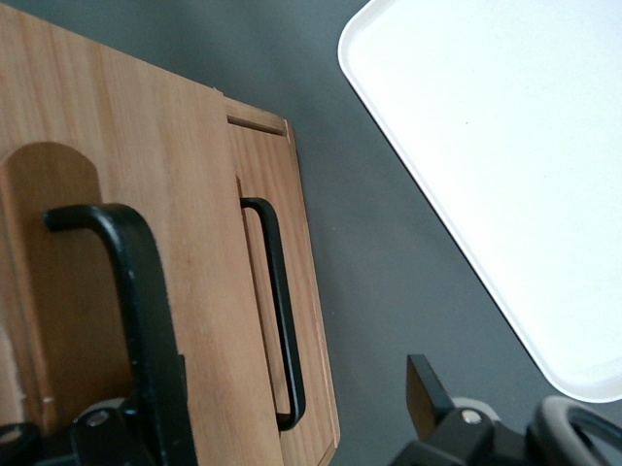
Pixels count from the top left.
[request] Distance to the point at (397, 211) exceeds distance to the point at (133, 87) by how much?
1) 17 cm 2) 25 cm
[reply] 1)
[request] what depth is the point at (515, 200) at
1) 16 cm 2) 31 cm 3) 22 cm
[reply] 2)
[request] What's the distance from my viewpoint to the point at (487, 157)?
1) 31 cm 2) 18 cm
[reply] 1)
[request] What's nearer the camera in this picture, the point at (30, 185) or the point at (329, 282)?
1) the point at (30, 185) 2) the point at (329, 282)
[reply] 1)
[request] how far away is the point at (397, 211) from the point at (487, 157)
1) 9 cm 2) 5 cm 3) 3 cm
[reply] 1)
